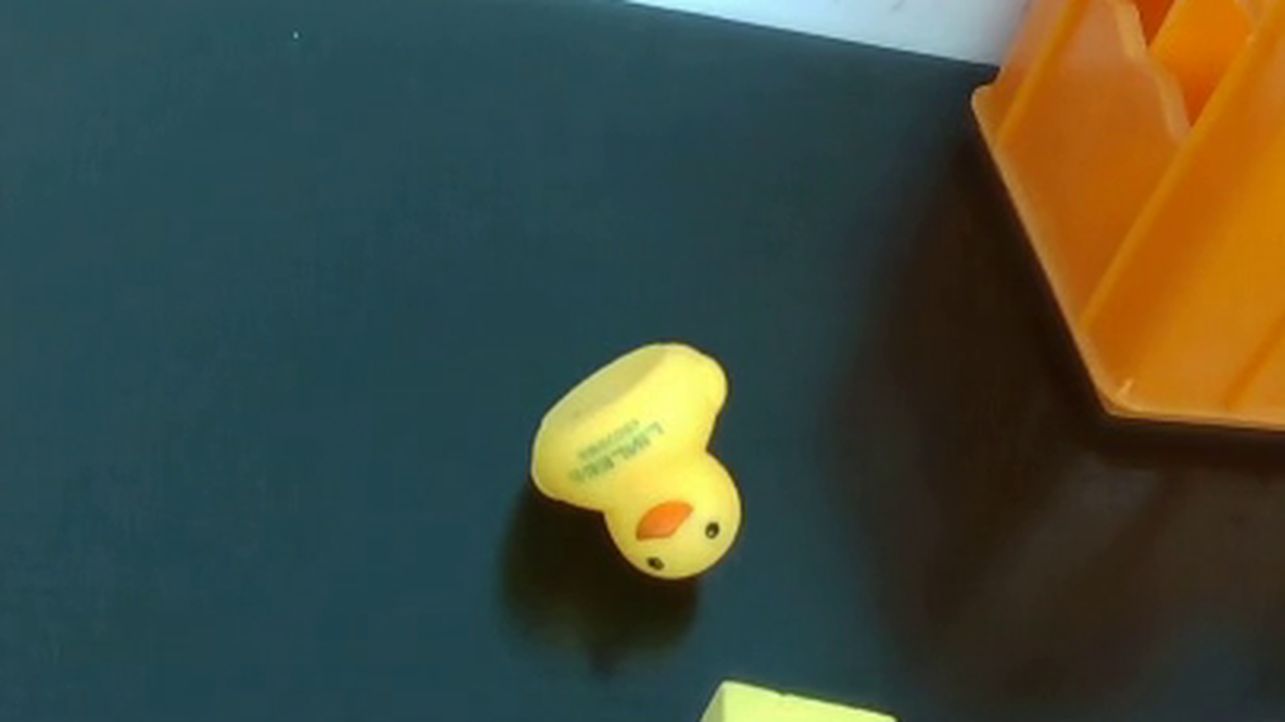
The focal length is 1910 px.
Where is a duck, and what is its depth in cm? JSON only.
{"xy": [625, 438], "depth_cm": 42.1}
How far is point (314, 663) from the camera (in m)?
0.401
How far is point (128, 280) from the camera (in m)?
0.470
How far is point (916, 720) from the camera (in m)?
0.433
